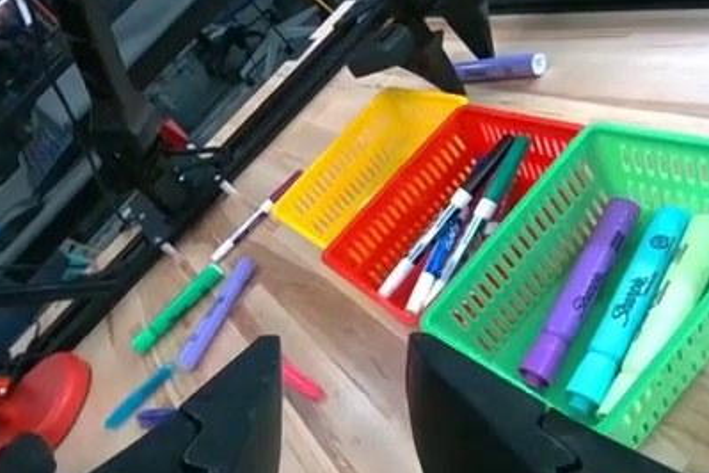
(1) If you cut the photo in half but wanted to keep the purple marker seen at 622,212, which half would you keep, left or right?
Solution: right
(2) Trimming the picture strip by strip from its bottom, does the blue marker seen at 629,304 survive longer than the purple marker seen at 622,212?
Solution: no
